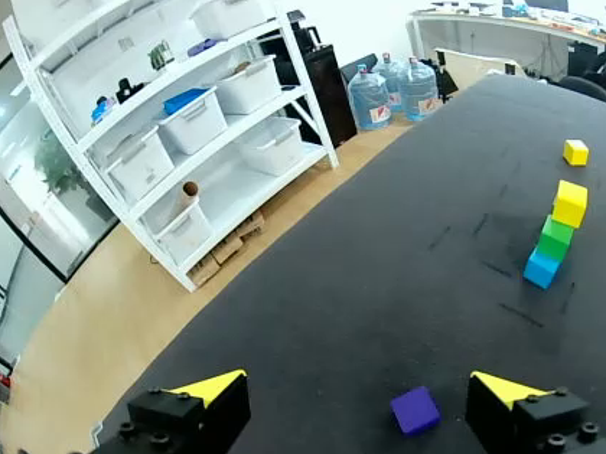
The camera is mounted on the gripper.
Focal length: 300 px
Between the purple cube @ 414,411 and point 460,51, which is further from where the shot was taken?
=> Point 460,51.
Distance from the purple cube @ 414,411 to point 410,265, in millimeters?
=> Around 166mm, point to point.
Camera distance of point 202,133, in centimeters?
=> About 132.9cm from the camera.
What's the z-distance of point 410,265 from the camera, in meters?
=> It's roughly 0.314m from the lens.
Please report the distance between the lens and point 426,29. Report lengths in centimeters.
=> 242.7cm or so.
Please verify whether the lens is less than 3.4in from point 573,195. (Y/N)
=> N.
